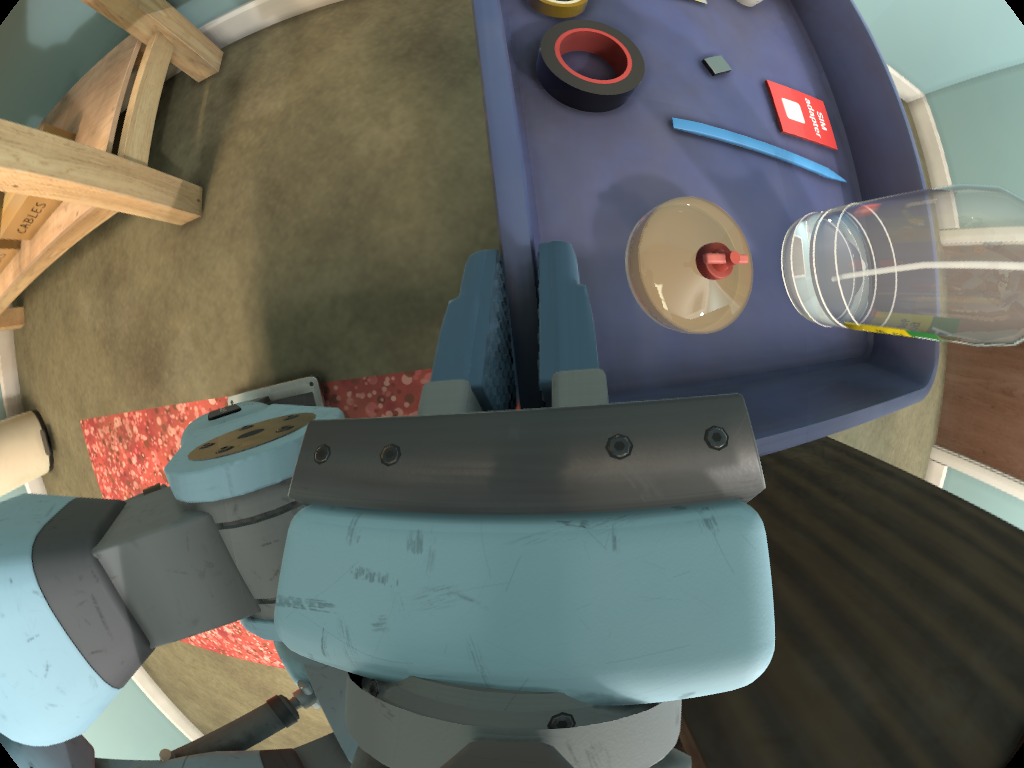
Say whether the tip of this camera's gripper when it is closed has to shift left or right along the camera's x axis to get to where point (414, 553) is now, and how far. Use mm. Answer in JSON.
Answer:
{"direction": "left", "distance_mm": 22}

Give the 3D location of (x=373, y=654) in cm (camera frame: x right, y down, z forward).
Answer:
(-2.3, 4.5, 4.9)

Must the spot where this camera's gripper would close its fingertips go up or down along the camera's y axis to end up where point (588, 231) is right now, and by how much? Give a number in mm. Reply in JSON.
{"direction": "up", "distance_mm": 38}

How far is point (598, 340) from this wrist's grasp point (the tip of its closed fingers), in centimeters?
6.0

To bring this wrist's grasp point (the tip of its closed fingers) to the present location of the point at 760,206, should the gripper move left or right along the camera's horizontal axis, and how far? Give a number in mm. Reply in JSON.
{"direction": "right", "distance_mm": 136}

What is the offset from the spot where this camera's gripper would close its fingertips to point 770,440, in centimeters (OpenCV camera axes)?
(10.0, 5.6, 0.1)

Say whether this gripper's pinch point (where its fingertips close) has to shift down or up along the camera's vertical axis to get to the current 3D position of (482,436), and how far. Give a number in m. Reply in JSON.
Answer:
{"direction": "down", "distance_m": 0.043}

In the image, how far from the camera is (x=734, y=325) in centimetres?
17.7

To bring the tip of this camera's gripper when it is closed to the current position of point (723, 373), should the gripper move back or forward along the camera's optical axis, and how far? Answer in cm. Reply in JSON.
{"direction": "forward", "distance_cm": 5.4}

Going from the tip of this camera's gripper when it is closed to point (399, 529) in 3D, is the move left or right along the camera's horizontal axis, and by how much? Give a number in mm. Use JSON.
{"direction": "left", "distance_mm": 26}

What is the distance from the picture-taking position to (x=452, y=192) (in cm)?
59.0

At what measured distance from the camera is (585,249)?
16.6cm

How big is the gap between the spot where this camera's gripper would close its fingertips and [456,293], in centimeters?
52.1

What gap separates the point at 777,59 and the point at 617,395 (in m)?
0.27

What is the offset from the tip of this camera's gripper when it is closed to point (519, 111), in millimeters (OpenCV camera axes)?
(-2, -99, 22)

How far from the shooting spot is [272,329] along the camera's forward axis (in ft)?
2.00

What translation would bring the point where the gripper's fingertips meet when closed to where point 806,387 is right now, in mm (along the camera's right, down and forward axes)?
(156, 35, 36)

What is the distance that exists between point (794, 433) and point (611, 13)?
0.808 ft

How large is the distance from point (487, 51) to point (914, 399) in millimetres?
284

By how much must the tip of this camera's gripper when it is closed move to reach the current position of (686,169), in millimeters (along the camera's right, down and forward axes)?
(86, -79, 33)
